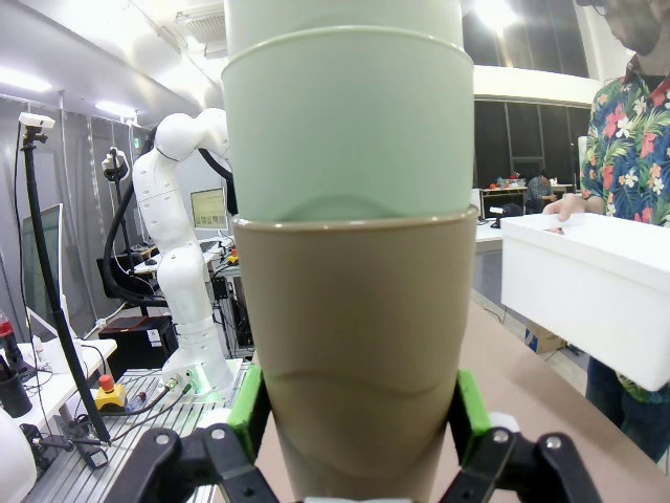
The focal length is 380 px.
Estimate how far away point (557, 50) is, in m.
4.726
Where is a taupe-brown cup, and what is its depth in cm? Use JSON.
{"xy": [357, 304], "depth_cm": 8.8}
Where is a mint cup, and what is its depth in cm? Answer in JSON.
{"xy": [352, 117], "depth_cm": 7.8}
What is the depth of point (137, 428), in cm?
77.9
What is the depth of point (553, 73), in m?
5.219
